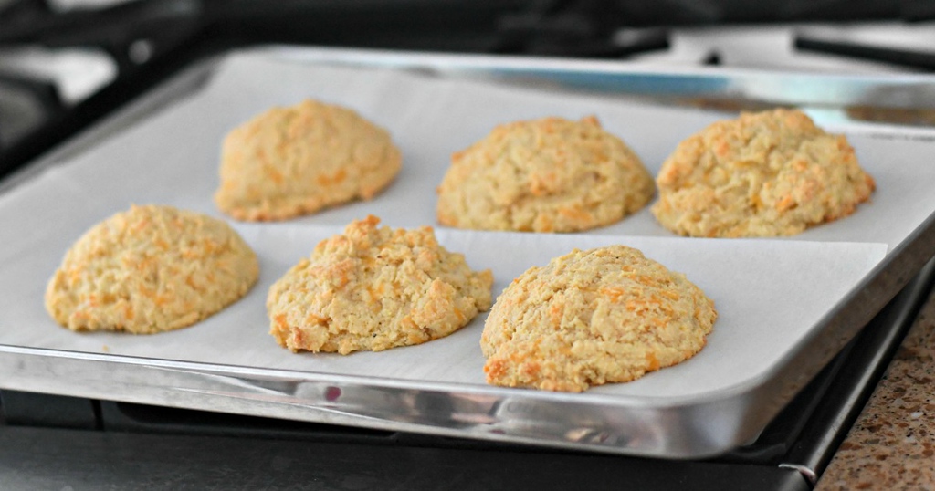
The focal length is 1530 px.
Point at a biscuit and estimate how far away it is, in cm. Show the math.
Pixel: (593, 322)
Edge pixels: (480, 342), (710, 301)
Span in pixels = sqrt((710 - 480)^2 + (342 - 301)^2) = 234 px
Physical span ≈ 7.5 cm
Distance = focal length * physical span / span in pixels = 1530 * 7.5 / 234 = 49.0 cm
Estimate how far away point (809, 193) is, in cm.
55.8
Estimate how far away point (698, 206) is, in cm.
57.3
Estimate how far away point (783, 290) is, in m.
0.508
